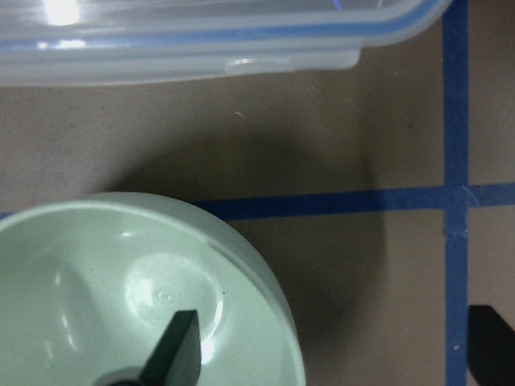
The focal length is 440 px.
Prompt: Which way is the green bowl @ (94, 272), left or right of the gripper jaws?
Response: left

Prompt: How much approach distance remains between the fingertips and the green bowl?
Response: around 3.8 cm

